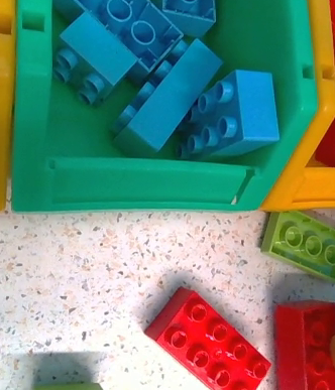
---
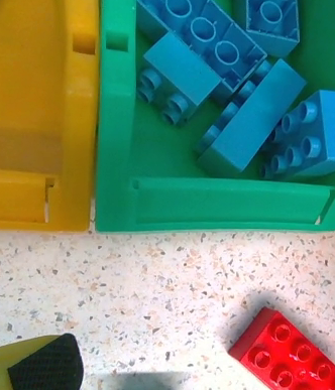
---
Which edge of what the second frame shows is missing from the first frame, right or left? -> left
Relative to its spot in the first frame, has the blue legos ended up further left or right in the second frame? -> right
